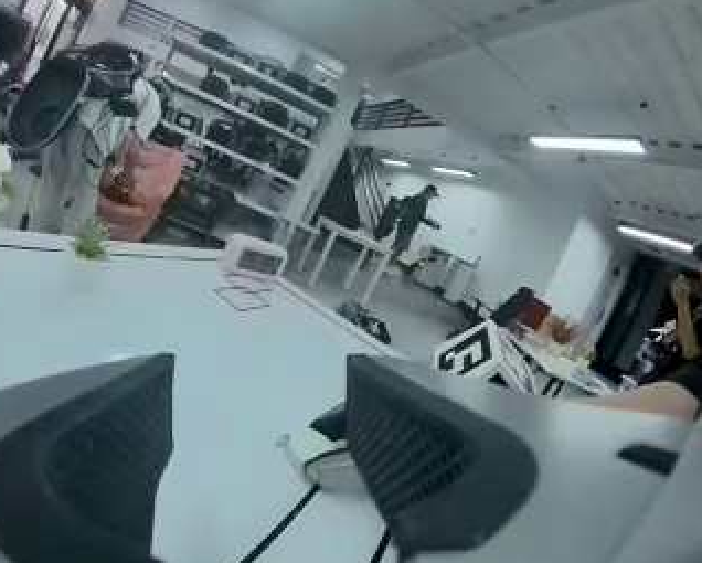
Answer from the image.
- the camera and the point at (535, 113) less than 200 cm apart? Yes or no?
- No.
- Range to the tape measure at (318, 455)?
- Close to 30.3 cm.
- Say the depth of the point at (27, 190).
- Depth: 192.5 cm.
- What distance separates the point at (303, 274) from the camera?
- I'd say 414.3 cm.
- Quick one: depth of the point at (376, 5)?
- The depth is 253.5 cm.
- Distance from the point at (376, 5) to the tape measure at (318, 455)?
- About 353.0 cm, straight-line.
